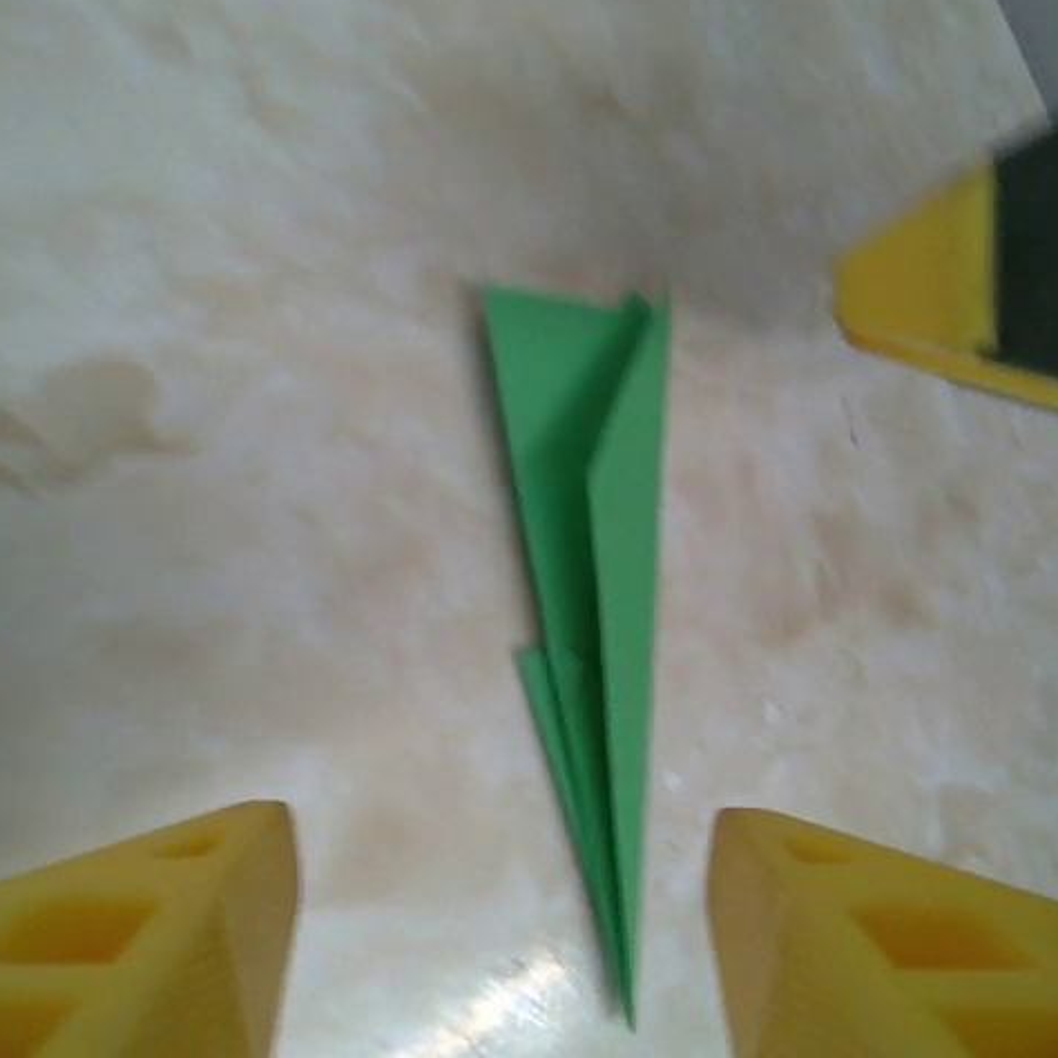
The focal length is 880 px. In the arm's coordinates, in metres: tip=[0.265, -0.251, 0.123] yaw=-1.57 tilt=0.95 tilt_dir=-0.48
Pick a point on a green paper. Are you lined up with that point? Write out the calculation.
Green paper: pixel (583, 371)
Spot straight below the gripper: (214, 849)
Gap right in the image ~ 0.089 m
Gap up in the image ~ 0.133 m
Image right, in the arm's axes = (cos(yaw), sin(yaw)) = (cos(-1.57), sin(-1.57)) = (0.001, -1.000)
Image up, in the arm's axes = (-sin(yaw), cos(yaw)) = (1.000, 0.001)
Move = gap right * image right + gap up * image up = 0.089 * (0.001, -1.000) + 0.133 * (1.000, 0.001) = (0.133, -0.089) m
Goal = tip + move = (0.265, -0.251) + (0.133, -0.089) = (0.398, -0.340) m
Length of the move = sqrt(0.133**2 + (-0.089)**2) = 0.160 m
Lined up (within 0.02 m)? 0.160 >= 0.02, so no
